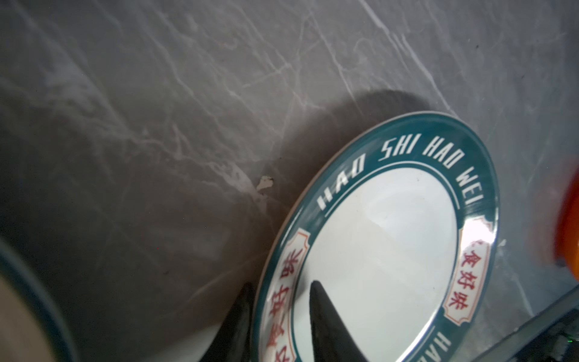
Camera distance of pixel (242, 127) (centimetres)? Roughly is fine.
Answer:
8
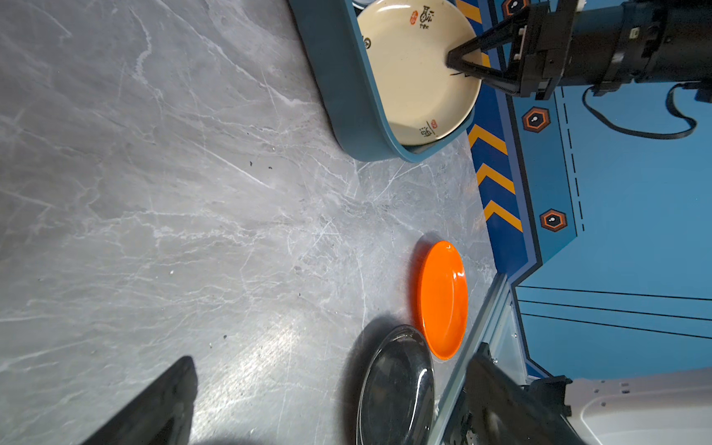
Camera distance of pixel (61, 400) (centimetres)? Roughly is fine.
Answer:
13
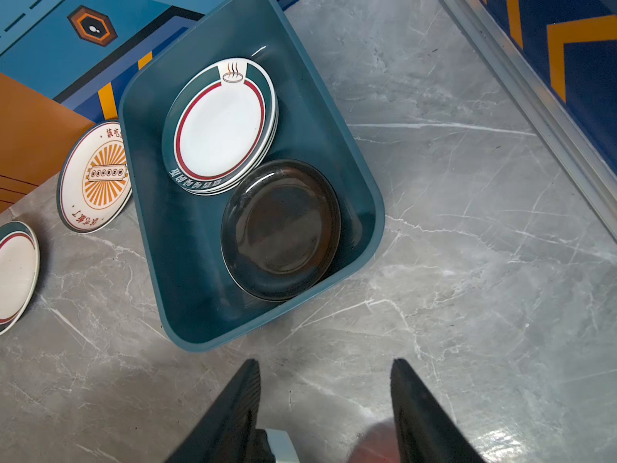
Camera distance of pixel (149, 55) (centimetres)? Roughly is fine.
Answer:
40
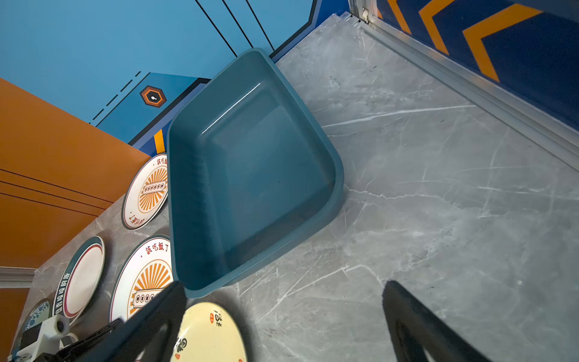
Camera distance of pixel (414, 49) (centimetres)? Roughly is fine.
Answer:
35
